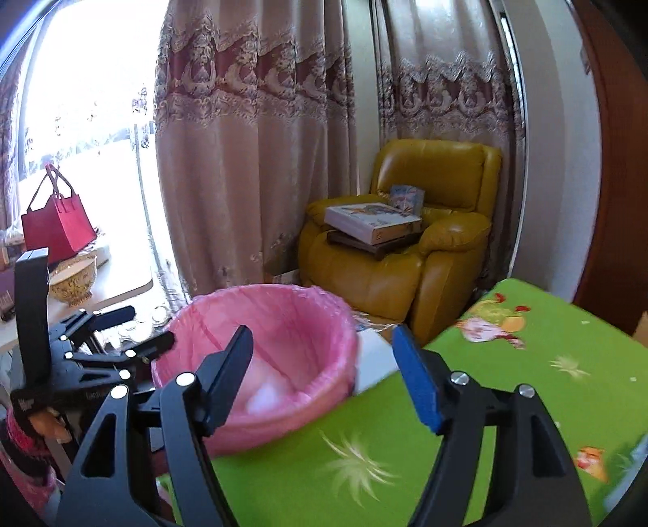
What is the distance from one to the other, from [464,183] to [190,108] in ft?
4.622

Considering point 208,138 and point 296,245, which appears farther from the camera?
point 296,245

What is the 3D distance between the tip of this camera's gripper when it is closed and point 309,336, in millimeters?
246

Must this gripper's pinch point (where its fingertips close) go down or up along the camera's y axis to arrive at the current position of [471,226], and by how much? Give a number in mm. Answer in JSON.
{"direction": "up", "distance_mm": 201}

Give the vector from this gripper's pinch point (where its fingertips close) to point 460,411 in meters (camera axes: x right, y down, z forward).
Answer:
(0.040, 0.007, -0.071)

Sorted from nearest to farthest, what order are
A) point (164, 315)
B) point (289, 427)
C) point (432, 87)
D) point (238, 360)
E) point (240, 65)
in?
1. point (238, 360)
2. point (289, 427)
3. point (240, 65)
4. point (164, 315)
5. point (432, 87)

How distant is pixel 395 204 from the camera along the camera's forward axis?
1318mm

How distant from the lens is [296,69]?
1.071m

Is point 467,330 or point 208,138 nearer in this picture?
point 467,330

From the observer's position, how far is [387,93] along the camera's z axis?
150.2 cm

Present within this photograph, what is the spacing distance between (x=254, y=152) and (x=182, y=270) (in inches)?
25.05

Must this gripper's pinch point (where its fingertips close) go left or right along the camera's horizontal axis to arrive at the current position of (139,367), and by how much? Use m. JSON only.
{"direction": "left", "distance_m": 0.136}

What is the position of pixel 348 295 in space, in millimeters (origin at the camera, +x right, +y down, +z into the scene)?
(108, 126, 1076)

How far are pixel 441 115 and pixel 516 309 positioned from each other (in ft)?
5.350

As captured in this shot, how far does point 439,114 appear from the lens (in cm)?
138.4

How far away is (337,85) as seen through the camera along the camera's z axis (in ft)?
4.124

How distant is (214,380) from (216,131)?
109.9 cm

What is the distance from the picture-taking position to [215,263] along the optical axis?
1.086 m

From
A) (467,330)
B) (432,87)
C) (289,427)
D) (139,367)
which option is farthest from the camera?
(432,87)

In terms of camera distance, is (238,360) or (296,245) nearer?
(238,360)

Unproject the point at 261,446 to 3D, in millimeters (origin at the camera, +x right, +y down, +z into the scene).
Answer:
(-55, 159, 175)

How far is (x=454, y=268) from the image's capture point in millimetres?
843

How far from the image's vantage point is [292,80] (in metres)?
1.051

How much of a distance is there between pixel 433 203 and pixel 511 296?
1126 mm

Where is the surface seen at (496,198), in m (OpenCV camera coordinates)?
(1.015, -0.403, 1.178)

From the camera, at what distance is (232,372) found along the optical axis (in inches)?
3.54

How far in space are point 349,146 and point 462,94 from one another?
2.953 feet
